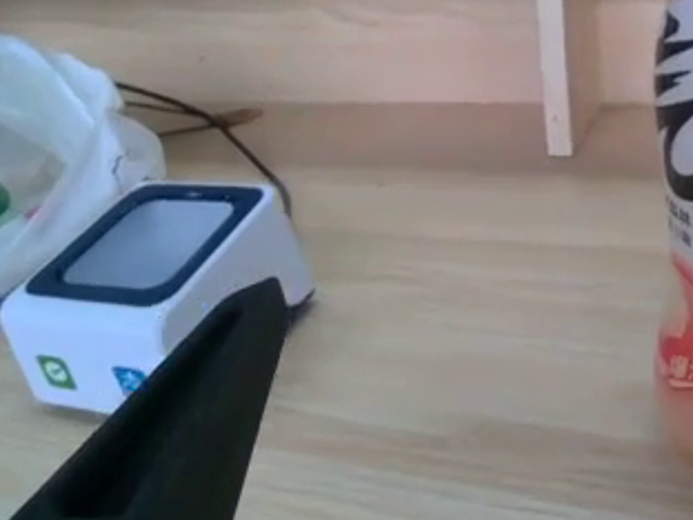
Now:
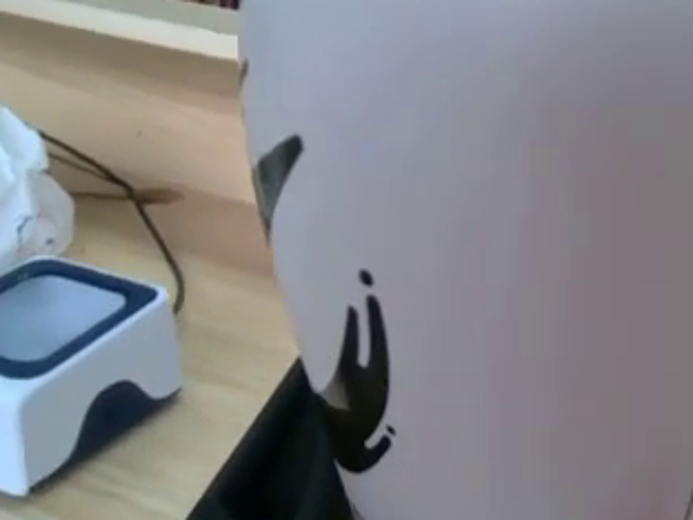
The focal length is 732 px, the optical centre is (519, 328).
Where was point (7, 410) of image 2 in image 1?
[148, 339]
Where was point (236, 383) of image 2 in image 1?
[373, 276]
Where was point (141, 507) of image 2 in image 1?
[303, 414]
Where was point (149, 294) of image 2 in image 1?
[255, 195]
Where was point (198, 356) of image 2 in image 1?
[323, 259]
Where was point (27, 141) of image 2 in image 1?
[96, 81]
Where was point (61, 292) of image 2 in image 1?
[168, 213]
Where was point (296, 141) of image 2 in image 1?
moved
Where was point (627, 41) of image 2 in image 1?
out of view
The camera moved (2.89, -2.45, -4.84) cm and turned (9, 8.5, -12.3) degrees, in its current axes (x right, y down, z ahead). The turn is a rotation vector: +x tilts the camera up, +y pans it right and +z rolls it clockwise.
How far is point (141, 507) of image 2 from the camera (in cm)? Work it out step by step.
In image 1: (303, 414)
Lens distortion: small
With the camera's turn undone = (303, 414) rotated by (-9, -8.5, 12.3) degrees = (143, 477)
Shift in y = 477 - 507 = -30 px
Pixels from centre = 477 - 328 = 149 px
Depth = (focal length · move down - pixels from centre · move ahead) / shift = (732 · (-2.45) - 149 · (-4.84)) / (-30) = (-1793.4 - (-721.16)) / (-30) = -1072.24 / (-30) = 35.7 cm
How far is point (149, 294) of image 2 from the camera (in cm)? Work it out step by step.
In image 1: (255, 195)
Lens distortion: small
With the camera's turn undone = (255, 195) rotated by (-9, -8.5, 12.3) degrees = (157, 239)
Shift in y = 239 - 294 = -55 px
Pixels from centre = 239 - 328 = -89 px
Depth = (focal length · move down - pixels from centre · move ahead) / shift = (732 · (-2.45) - (-89) · (-4.84)) / (-55) = (-1793.4 - 430.76) / (-55) = -2224.16 / (-55) = 40.4 cm
